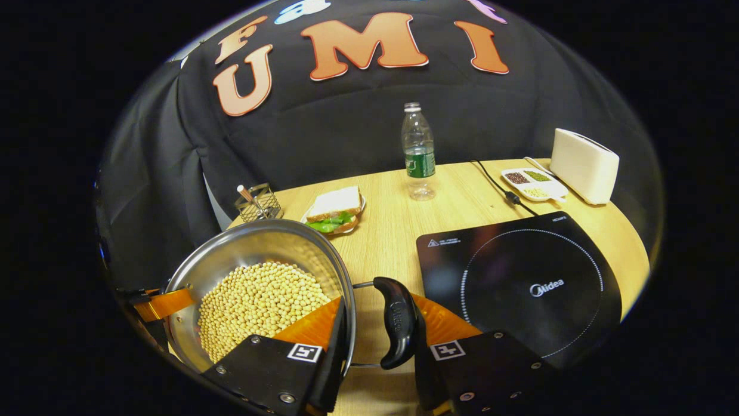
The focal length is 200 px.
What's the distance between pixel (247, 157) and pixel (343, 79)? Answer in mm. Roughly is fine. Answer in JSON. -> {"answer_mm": 453}
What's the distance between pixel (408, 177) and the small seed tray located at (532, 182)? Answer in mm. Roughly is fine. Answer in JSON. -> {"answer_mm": 321}
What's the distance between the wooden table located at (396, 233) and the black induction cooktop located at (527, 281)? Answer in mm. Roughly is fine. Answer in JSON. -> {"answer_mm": 236}
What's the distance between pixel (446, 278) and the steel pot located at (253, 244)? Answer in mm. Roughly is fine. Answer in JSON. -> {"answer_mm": 248}
